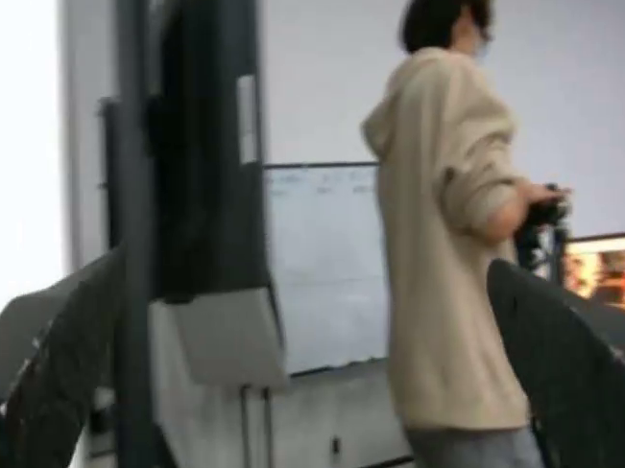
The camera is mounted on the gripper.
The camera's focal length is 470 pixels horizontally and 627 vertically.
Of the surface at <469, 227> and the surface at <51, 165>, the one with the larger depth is the surface at <469, 227>.
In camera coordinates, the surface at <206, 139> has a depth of 588 mm.
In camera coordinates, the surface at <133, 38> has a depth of 687 mm.
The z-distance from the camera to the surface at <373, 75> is 3338 mm.
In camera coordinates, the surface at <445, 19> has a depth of 1256 mm.
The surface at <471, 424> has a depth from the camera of 1021 mm.
